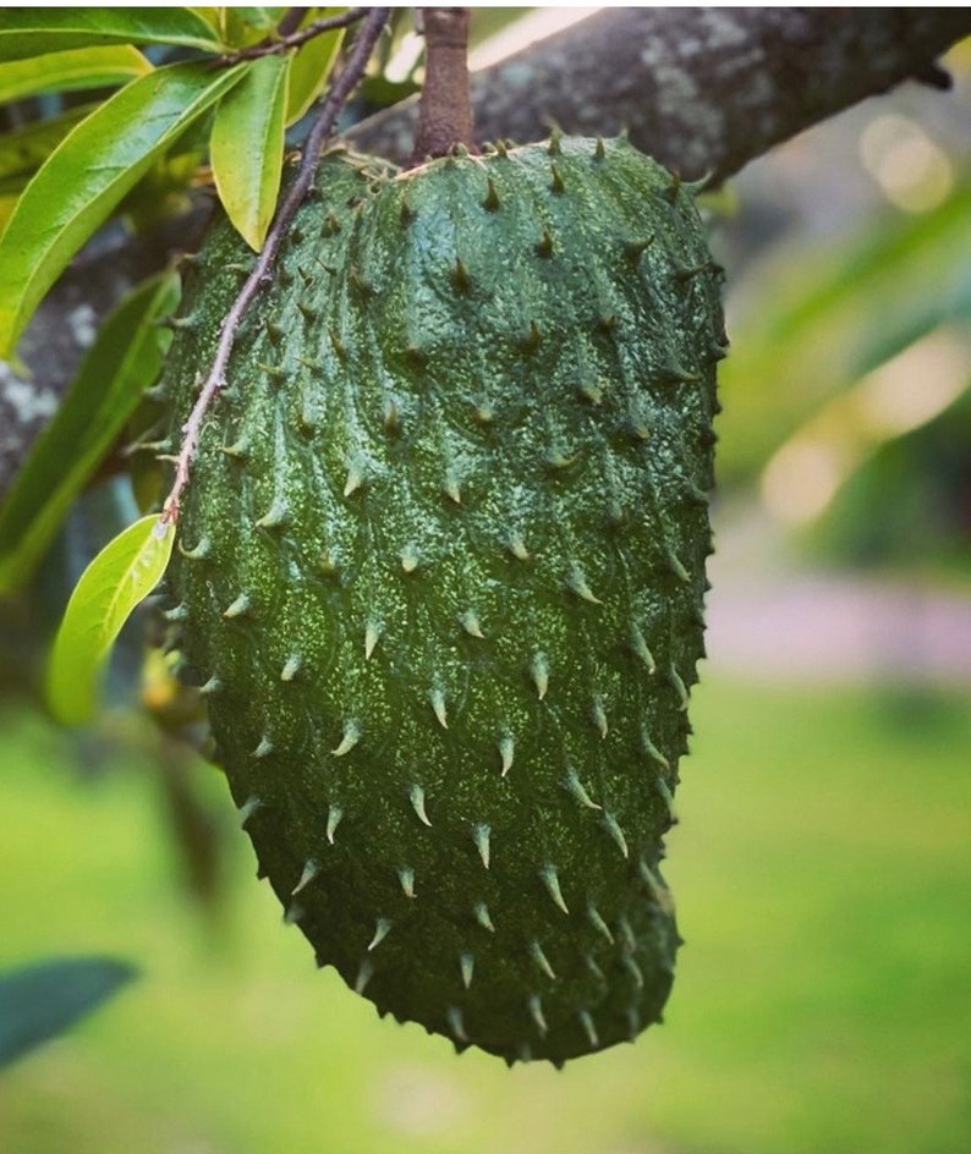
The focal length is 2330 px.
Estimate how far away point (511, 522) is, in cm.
49.5
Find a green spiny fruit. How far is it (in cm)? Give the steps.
Pixel: (462, 578)
Endpoints: (455, 160), (470, 1040)
Size in the image = sqrt((470 - 455)**2 + (1040 - 160)**2) = 880 px
Real size ~ 19.2 cm
Depth = focal length * real size / size in the image = 2330 * 19.2 / 880 = 50.8 cm
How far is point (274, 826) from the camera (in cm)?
52.6
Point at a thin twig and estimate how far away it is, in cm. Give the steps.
Pixel: (295, 37)
Endpoints: (221, 62), (372, 10)
Size in the image = sqrt((372 - 221)**2 + (62 - 10)**2) = 160 px
Real size ~ 3.8 cm
Depth = focal length * real size / size in the image = 2330 * 3.8 / 160 = 55.3 cm
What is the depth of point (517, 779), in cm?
50.4
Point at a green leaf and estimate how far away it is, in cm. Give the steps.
Pixel: (103, 614)
Endpoints: (54, 714), (154, 514)
Size in the image = sqrt((154 - 54)**2 + (714 - 514)**2) = 224 px
Real size ~ 4.9 cm
Depth = focal length * real size / size in the image = 2330 * 4.9 / 224 = 51.0 cm
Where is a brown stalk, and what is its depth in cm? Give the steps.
Pixel: (444, 84)
Endpoints: (440, 155), (448, 9)
Size in the image = sqrt((448 - 440)**2 + (155 - 9)**2) = 146 px
Real size ~ 3.5 cm
Depth = focal length * real size / size in the image = 2330 * 3.5 / 146 = 55.9 cm
